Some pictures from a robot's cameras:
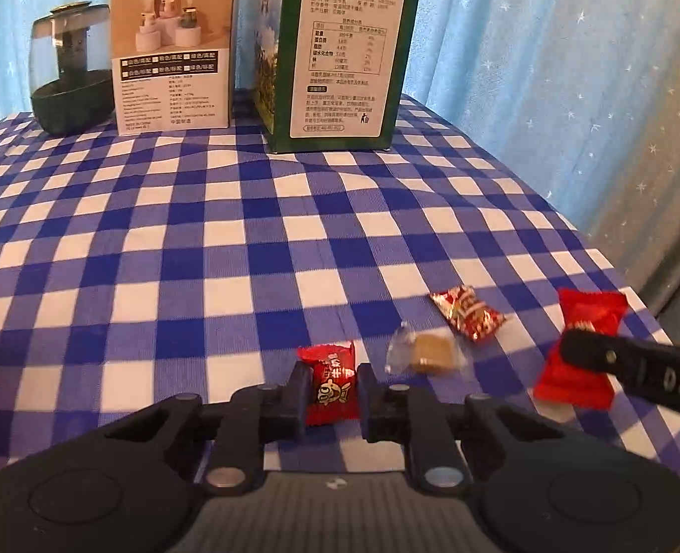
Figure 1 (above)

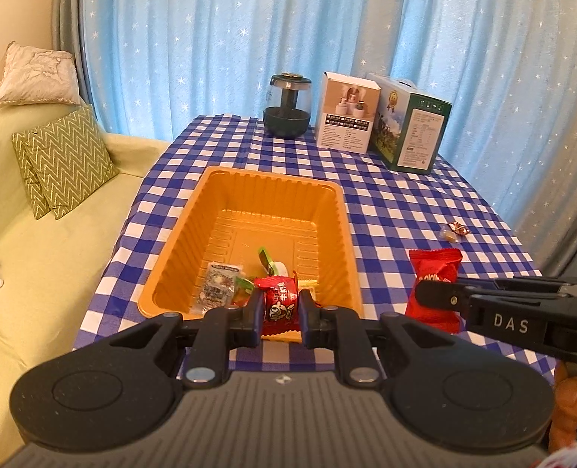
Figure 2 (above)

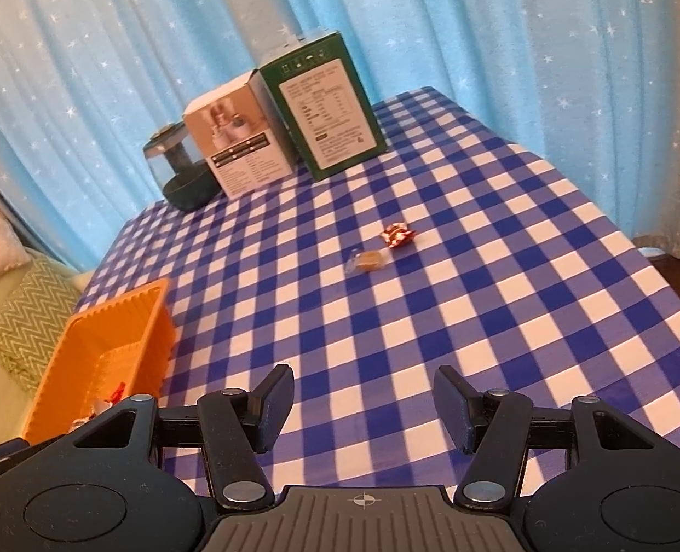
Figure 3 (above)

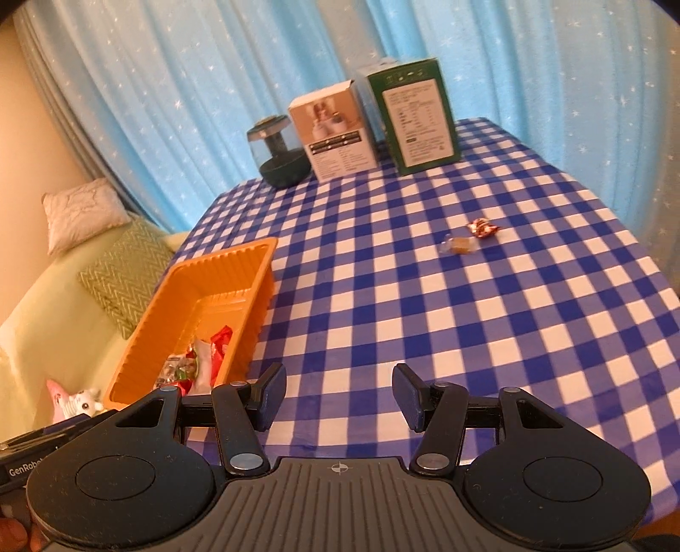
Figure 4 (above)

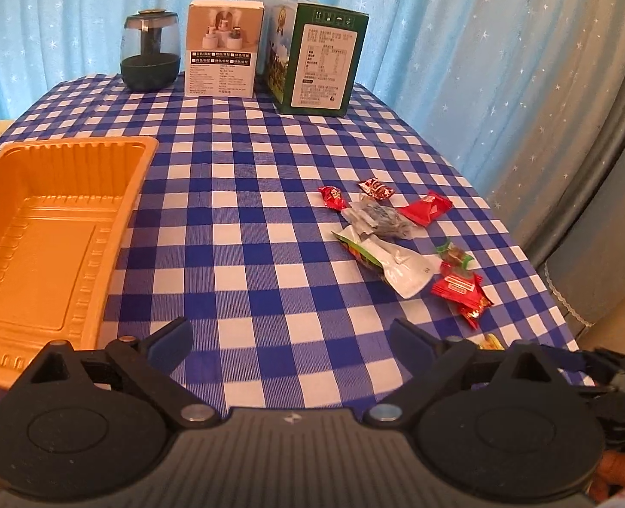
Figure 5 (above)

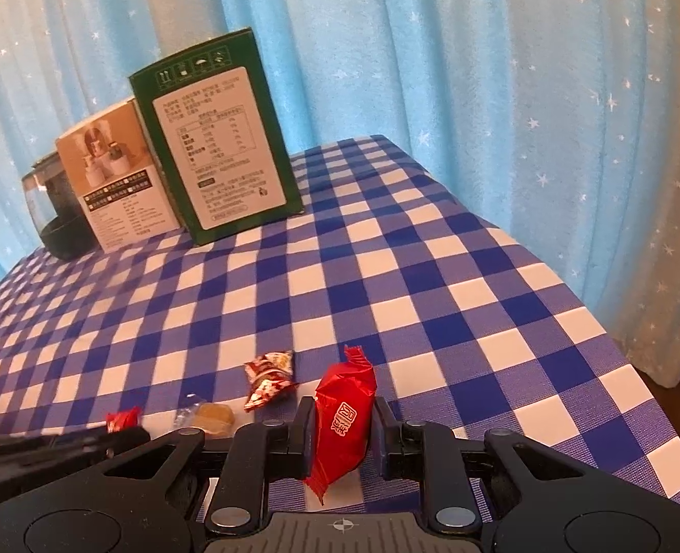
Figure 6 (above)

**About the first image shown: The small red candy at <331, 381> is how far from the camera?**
Its depth is about 0.141 metres.

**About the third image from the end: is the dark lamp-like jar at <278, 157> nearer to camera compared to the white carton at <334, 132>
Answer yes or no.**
no

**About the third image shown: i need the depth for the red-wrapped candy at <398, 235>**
Somewhere near 0.437 metres.

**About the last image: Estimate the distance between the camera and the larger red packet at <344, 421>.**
The larger red packet at <344, 421> sits about 0.127 metres away.

